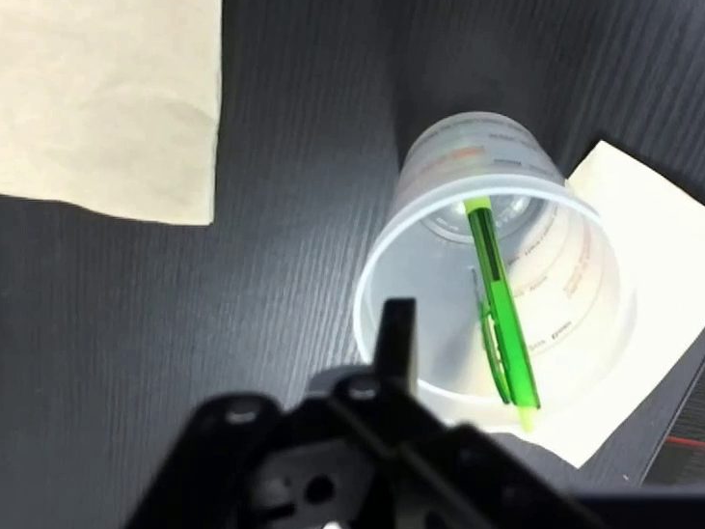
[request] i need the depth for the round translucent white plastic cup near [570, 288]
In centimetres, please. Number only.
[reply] 27.3
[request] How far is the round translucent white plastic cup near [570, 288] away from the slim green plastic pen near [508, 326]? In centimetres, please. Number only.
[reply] 3.9
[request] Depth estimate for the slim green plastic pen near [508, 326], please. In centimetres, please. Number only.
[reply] 25.1
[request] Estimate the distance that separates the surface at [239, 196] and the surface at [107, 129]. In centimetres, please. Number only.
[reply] 6.0
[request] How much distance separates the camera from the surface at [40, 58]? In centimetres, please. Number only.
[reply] 29.8
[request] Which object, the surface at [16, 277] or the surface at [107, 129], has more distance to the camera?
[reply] surface at [16, 277]
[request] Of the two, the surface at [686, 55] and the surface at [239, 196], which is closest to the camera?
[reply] surface at [686, 55]
